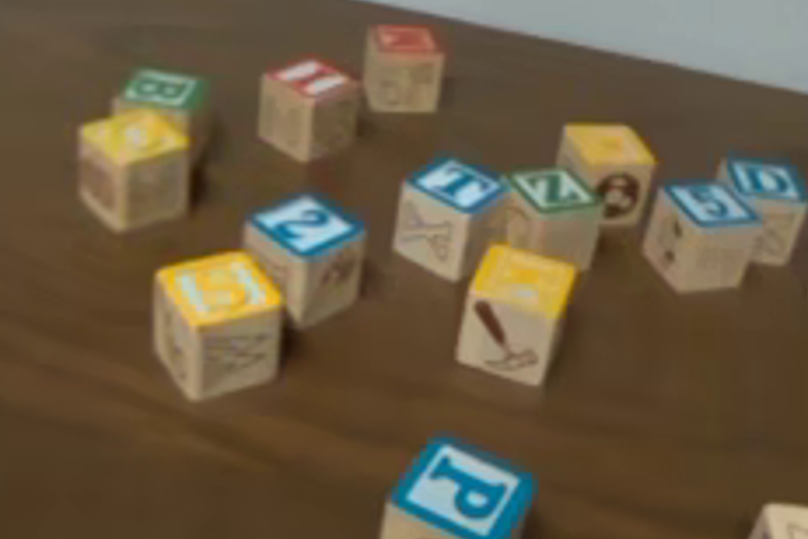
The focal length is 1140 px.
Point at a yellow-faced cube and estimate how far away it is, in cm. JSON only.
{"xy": [218, 306], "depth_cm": 34.0}
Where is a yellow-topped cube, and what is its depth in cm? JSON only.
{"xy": [519, 288], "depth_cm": 36.9}
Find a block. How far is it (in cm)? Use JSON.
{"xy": [459, 505], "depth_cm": 28.8}
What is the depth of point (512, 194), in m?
0.421
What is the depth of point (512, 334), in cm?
36.8
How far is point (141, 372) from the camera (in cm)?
35.3
